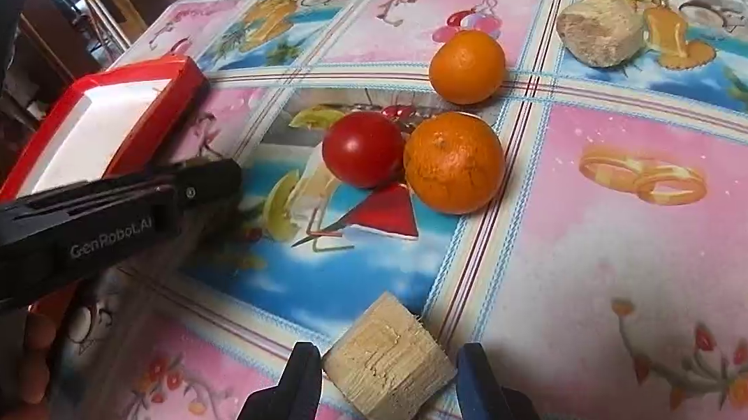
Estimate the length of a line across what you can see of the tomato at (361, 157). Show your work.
Real span ≈ 3.1 cm
Endpoints: (358, 188), (367, 110)
Span in the image = sqrt((367 - 358)^2 + (188 - 110)^2) = 79 px
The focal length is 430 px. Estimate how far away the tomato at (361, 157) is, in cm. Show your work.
Distance from the camera = focal length * real span / span in the image = 430 * 3.1 / 79 = 16.9 cm
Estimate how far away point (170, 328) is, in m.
0.172
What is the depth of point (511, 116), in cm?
17.5
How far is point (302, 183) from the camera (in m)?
0.193
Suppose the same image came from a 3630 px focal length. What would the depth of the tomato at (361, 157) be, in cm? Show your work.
Distance from the camera = focal length * real span / span in the image = 3630 * 3.1 / 79 = 142.4 cm
